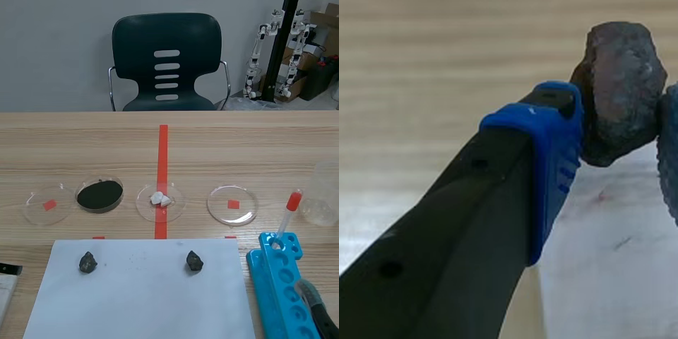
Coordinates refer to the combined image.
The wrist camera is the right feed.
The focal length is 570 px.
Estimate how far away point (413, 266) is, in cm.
8.1
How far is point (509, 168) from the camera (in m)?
0.108
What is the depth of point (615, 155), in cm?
15.3
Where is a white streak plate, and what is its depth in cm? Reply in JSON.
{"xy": [646, 321], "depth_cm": 16.6}
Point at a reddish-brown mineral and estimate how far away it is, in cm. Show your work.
Location: (619, 92)
Edges: (610, 22), (629, 151)
Size in pixels = sqrt((629 - 610)^2 + (151 - 22)^2) = 130 px
Actual size: about 3.4 cm
Depth = focal length * actual size / size in pixels = 570 * 3.4 / 130 = 14.9 cm
